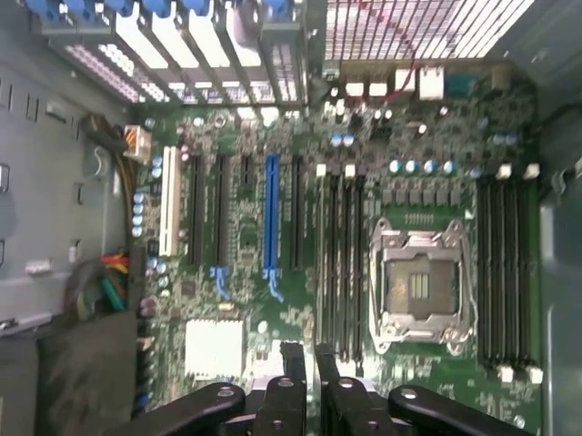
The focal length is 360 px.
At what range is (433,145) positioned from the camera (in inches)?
11.16

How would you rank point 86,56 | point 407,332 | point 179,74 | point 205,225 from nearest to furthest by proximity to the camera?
point 86,56 < point 179,74 < point 407,332 < point 205,225

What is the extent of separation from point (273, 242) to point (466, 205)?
0.153m

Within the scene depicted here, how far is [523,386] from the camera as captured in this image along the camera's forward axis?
0.268 metres

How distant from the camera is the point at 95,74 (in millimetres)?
242

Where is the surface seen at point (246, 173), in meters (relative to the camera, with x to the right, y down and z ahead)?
(-0.034, -0.038, 0.285)

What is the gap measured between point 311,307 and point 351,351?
0.045 m

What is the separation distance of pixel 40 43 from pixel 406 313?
11.71 inches

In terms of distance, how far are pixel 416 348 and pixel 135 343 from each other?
21.2 centimetres

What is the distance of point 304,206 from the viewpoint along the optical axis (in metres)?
0.287

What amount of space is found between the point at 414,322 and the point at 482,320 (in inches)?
2.04

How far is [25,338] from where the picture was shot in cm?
17.7

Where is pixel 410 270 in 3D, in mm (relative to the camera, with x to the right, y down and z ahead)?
(93, 37, 275)

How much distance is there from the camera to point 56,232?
220 millimetres

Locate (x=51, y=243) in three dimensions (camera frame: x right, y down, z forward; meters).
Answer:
(-0.145, 0.013, 0.215)

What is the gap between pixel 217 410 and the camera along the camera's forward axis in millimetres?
83

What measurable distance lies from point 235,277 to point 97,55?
0.588 ft

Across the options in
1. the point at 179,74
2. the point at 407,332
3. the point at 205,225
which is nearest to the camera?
the point at 179,74

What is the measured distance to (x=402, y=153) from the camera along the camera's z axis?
11.20 inches

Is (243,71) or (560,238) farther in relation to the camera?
(560,238)

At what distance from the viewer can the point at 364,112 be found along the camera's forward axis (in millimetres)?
288

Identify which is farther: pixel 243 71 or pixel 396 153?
pixel 396 153

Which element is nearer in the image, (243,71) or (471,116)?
(243,71)
